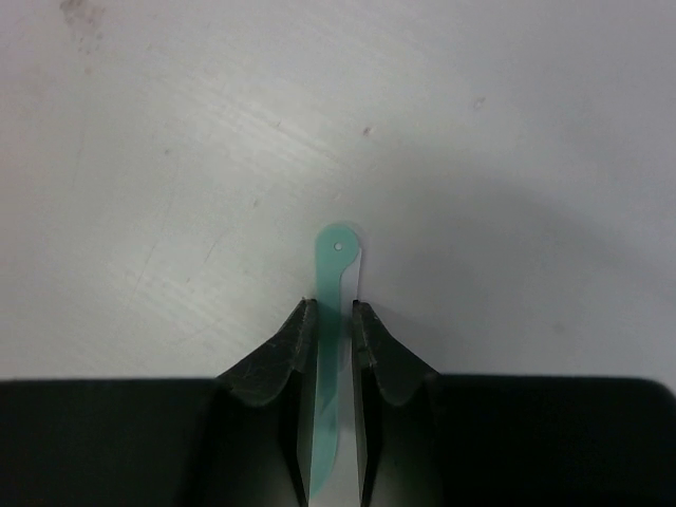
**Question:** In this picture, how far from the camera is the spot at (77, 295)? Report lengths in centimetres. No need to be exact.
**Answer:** 15 centimetres

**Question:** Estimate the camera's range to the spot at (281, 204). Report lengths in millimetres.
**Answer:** 145 millimetres

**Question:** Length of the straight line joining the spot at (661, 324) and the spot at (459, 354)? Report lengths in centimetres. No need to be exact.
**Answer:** 7 centimetres

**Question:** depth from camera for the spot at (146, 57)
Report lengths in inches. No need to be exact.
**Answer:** 6 inches

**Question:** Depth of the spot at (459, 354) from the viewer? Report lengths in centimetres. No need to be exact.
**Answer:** 15 centimetres

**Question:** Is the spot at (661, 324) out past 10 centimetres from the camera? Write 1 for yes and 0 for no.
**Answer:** 1

